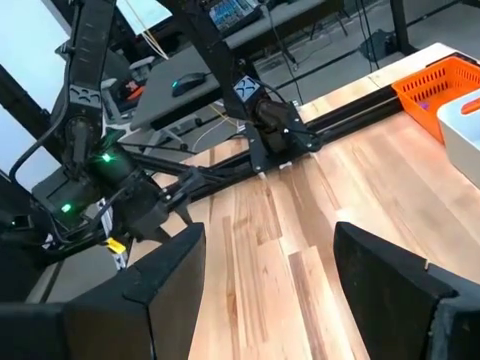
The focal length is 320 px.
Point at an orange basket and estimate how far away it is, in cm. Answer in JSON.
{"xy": [452, 78], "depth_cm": 56.8}
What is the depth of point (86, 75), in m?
0.418
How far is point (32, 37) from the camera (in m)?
2.834
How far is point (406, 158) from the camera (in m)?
0.513
